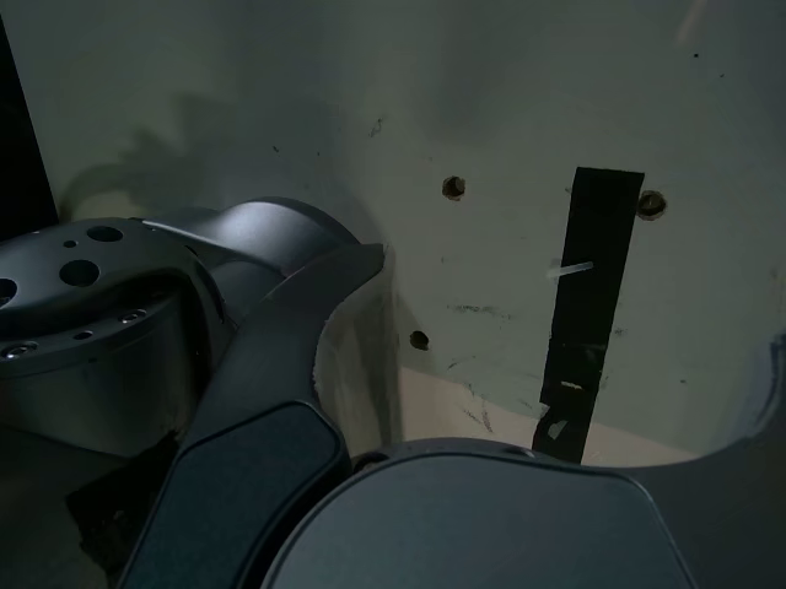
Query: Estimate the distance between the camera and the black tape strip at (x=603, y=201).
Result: 0.159 m
